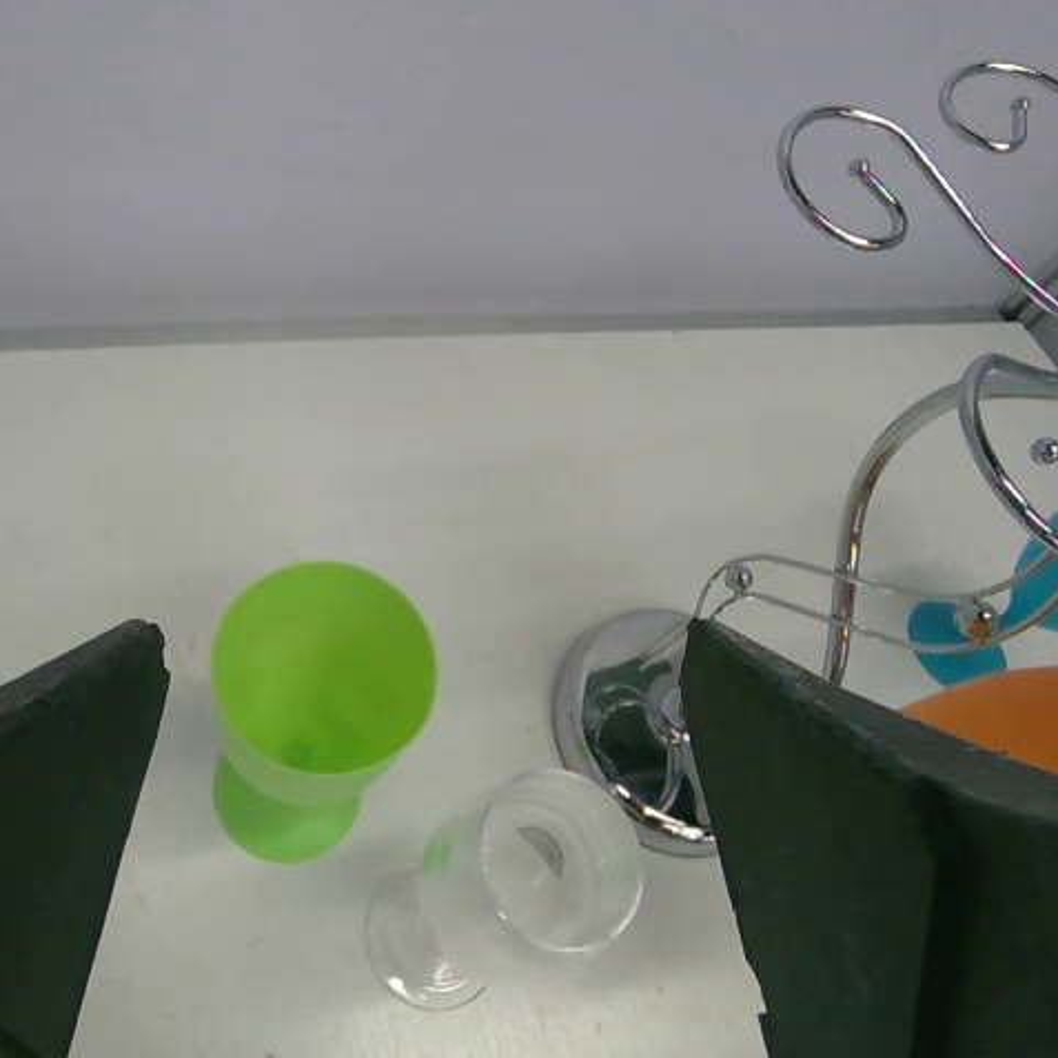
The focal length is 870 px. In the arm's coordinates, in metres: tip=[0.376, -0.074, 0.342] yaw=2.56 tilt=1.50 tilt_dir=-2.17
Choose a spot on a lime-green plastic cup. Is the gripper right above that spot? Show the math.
Lime-green plastic cup: at (322, 653)
Spot straight below the gripper: (273, 959)
Offset right in the picture ≈ 0.000 m
Offset up in the picture ≈ 0.100 m
Picture right, in the arm's axes = (cos(yaw), sin(yaw)) = (cos(2.56), sin(2.56)) = (-0.836, 0.549)
Picture up, in the arm's axes = (-sin(yaw), cos(yaw)) = (-0.549, -0.836)
Move = offset right * picture right + offset up * picture up = 0.000 * (-0.836, 0.549) + 0.100 * (-0.549, -0.836) = (-0.055, -0.084) m
Target = tip + move = (0.376, -0.074) + (-0.055, -0.084) = (0.321, -0.158) m
Distance to move = sqrt((-0.055)^2 + (-0.084)^2) = 0.100 m
Lined up (within 0.02 m)? 0.100 >= 0.02, so no
